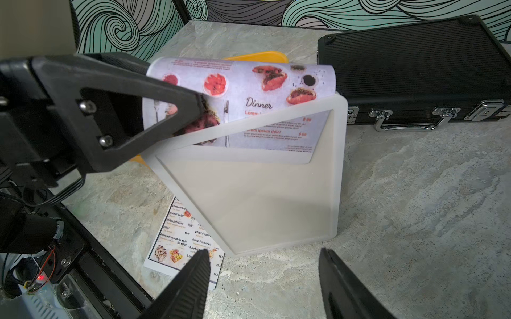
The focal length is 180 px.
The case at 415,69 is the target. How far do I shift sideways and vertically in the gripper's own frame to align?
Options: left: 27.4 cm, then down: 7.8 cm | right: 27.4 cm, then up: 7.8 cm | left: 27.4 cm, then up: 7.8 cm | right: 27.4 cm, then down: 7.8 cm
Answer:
right: 27.4 cm, then up: 7.8 cm
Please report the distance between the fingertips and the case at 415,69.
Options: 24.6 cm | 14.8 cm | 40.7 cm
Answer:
40.7 cm
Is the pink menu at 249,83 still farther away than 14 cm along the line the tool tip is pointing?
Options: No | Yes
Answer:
No
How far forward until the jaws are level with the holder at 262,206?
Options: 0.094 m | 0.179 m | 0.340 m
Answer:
0.094 m
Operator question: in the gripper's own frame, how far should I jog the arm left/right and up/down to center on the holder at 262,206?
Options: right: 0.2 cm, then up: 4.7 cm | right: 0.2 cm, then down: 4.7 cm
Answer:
right: 0.2 cm, then down: 4.7 cm
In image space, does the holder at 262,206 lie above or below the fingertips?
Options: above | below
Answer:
above
